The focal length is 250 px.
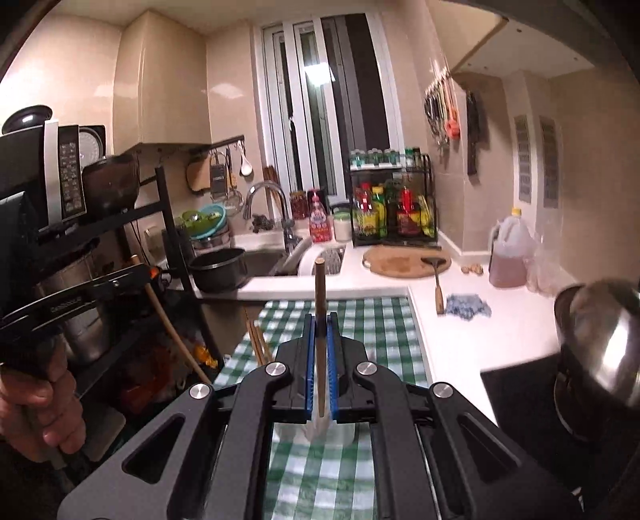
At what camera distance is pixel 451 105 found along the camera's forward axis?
624 mm

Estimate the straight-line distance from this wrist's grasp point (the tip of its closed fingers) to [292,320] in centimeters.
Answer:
63.6

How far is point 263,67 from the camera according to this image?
44.54 inches

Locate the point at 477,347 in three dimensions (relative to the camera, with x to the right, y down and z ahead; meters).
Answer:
(0.348, 0.188, 0.435)

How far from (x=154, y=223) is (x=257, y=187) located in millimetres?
611

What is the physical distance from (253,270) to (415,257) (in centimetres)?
69.7

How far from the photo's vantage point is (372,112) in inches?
45.14

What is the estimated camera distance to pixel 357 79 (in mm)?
1084

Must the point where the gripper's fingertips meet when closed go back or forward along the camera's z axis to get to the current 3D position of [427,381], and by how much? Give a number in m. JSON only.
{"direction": "forward", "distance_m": 0.293}

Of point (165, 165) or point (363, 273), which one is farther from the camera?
point (165, 165)

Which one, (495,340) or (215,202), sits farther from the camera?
(215,202)

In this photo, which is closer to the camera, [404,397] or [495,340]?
[404,397]

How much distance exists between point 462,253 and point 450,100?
553 mm

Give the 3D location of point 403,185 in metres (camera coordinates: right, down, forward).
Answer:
(0.405, -0.371, 1.109)

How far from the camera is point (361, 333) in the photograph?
0.645 metres

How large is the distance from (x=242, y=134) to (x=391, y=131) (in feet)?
2.739

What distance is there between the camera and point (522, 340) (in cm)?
40.5

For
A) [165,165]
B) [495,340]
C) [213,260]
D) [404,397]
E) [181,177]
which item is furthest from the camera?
[181,177]

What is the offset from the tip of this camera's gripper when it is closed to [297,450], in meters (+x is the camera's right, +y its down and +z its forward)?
(-0.040, 0.297, 0.209)

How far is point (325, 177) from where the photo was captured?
1.358 meters

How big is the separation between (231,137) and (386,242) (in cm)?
104.9

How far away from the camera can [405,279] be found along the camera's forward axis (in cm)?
79.1

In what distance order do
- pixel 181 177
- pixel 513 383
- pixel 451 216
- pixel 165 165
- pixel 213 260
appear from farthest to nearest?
pixel 181 177, pixel 165 165, pixel 213 260, pixel 451 216, pixel 513 383

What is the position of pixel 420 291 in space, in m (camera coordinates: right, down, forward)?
(0.307, 0.092, 0.701)

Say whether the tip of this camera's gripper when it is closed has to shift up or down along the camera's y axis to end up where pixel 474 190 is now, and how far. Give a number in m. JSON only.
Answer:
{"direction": "up", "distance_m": 0.282}

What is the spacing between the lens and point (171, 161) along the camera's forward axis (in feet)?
3.829

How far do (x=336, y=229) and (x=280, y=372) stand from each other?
119.8cm
